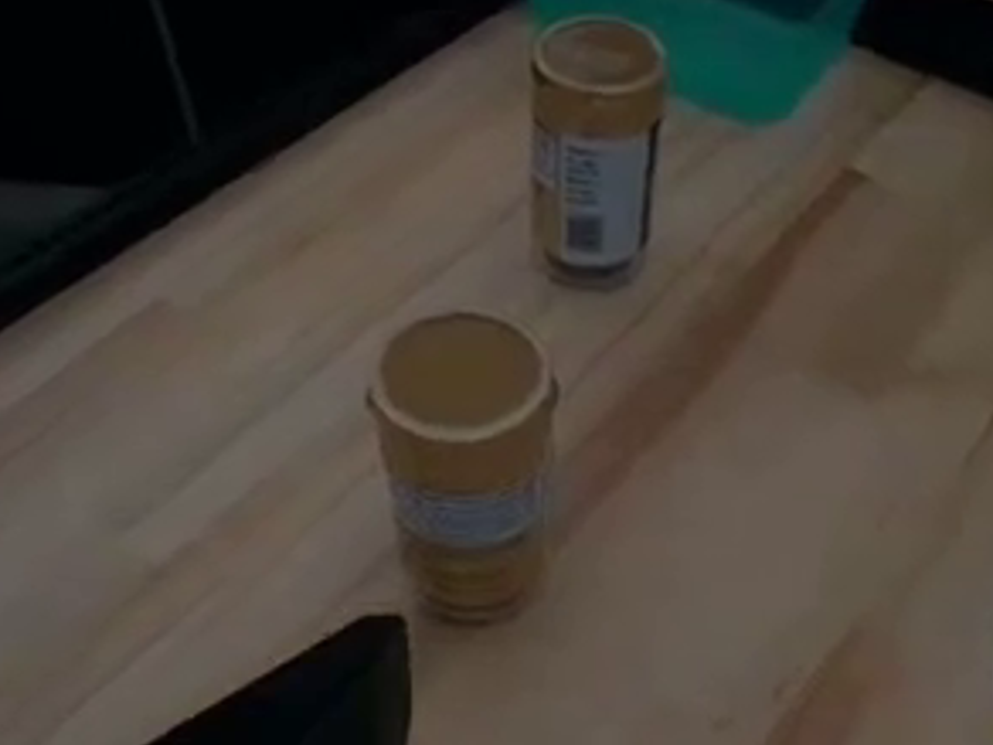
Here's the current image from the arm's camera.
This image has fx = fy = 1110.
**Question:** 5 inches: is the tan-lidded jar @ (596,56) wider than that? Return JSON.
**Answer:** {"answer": false}

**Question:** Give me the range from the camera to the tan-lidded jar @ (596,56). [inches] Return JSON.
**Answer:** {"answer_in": 18.5}

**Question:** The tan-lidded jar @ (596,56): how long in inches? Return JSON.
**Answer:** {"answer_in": 4.7}

